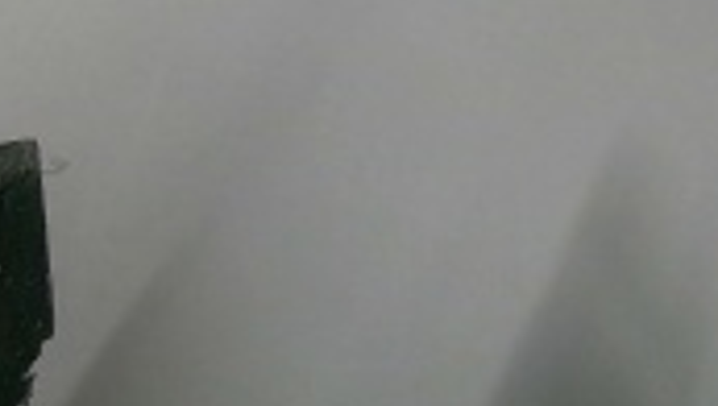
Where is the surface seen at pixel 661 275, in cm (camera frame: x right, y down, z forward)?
(4.3, 1.0, 13.0)

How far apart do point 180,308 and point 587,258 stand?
0.057 m

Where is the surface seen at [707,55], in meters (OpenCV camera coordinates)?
(0.057, -0.024, 0.149)

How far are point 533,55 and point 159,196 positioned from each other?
63mm

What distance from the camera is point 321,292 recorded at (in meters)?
0.123

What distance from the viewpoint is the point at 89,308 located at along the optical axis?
11.8 cm

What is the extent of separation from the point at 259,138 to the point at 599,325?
5.5 cm

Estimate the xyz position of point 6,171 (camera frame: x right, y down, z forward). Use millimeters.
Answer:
(-33, -3, 82)

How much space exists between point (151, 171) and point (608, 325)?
0.220ft

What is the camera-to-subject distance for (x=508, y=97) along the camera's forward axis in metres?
0.140

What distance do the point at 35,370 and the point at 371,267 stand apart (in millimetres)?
46

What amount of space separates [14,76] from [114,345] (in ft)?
0.149

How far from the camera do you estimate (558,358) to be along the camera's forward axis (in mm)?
123

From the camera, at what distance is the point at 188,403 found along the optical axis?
11.4 cm

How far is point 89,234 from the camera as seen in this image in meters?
0.123

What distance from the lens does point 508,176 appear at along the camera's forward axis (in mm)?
134

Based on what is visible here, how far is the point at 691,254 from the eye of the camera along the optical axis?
13.2cm

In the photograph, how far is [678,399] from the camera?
0.122 metres
